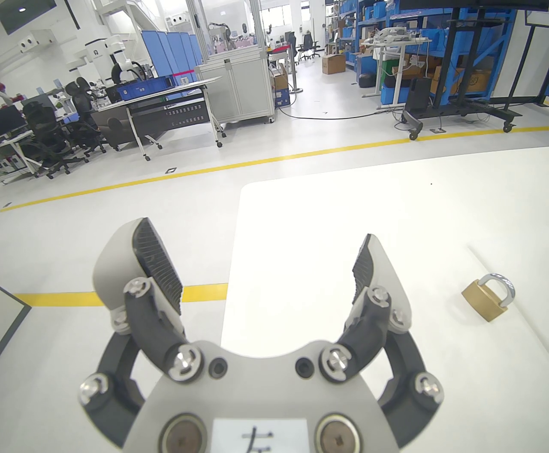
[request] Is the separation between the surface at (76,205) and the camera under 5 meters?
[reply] Yes.
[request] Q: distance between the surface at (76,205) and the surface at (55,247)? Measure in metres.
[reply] 0.68 meters.
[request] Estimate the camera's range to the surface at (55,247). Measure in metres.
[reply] 1.70 meters.
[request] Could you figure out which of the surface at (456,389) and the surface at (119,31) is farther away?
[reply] The surface at (119,31).
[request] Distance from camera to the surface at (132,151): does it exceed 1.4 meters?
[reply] Yes.
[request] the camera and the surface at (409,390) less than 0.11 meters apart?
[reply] Yes.
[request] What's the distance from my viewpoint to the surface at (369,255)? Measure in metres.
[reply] 0.11 meters.
